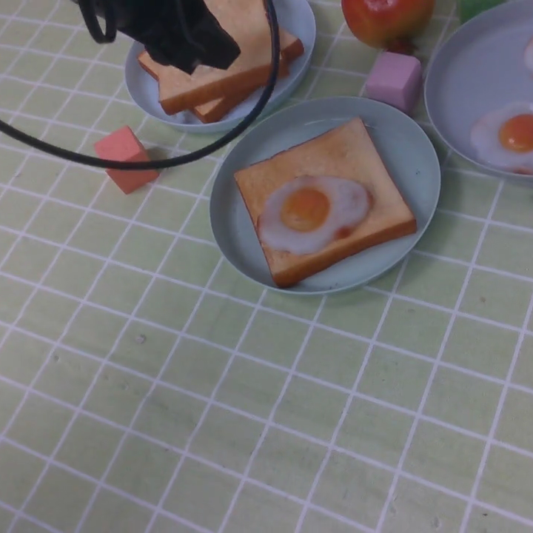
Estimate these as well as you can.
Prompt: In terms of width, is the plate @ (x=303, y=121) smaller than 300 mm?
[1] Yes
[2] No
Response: 1

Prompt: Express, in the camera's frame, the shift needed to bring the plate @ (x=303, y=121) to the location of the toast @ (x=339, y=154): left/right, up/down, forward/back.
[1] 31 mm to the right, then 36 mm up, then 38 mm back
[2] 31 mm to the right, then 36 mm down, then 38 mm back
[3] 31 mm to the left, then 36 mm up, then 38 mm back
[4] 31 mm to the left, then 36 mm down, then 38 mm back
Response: 2

